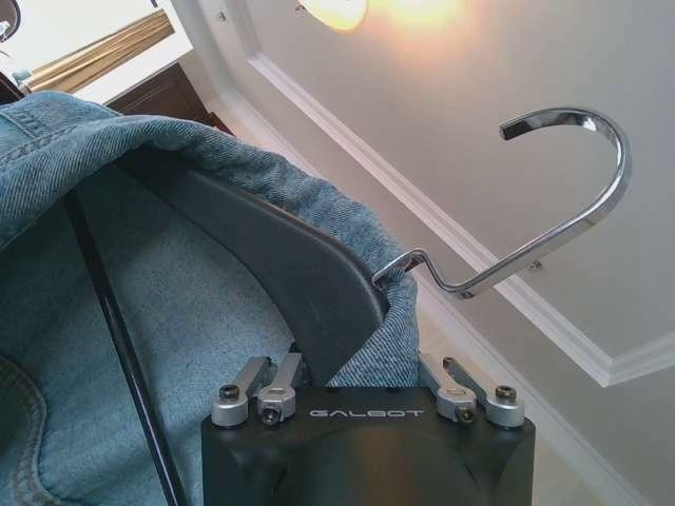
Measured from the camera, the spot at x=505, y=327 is two hundred eighty-seven centimetres away.
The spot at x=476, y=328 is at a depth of three hundred thirty-three centimetres.
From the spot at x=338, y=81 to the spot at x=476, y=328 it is two hundred eighteen centimetres.
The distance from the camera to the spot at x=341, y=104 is three hundred ten centimetres.
